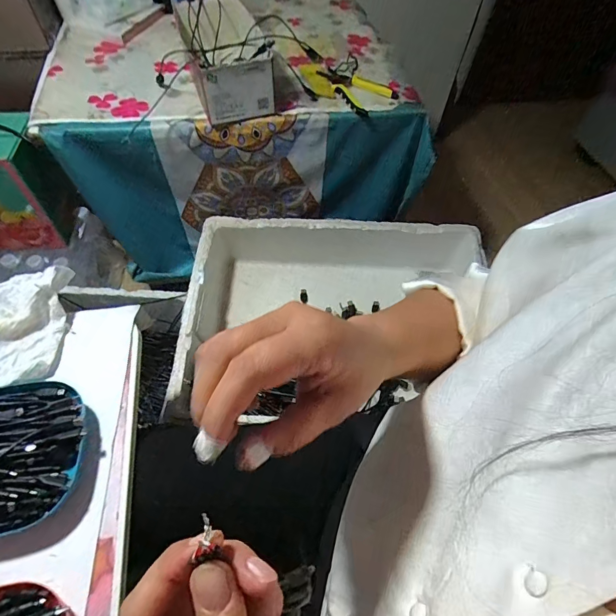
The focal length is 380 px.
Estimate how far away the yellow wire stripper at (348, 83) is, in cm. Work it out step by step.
Edges: (299, 66), (396, 100)
True span ≈ 20.5 cm
Apparent span = sqrt((396 - 299)^2 + (100 - 66)^2) = 103 px
Depth = focal length * true span / apparent span = 380 * 20.5 / 103 = 75.6 cm
